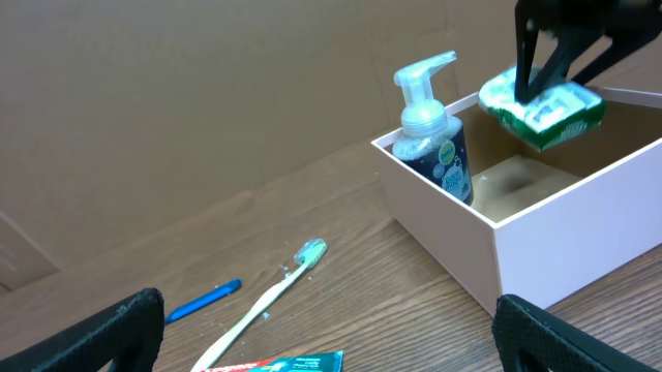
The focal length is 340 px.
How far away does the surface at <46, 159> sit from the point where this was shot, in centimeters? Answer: Approximately 51.8 cm
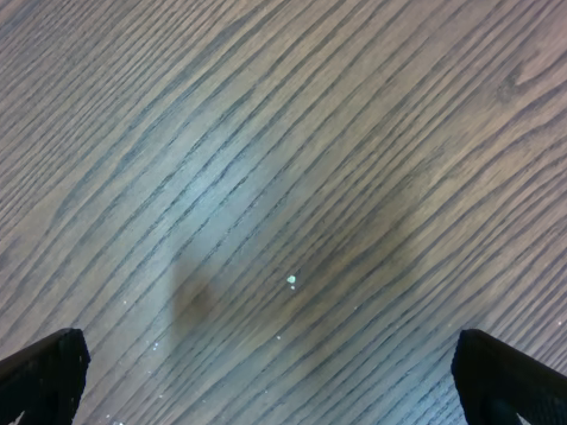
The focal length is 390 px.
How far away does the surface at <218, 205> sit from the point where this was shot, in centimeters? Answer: Approximately 19.4 cm
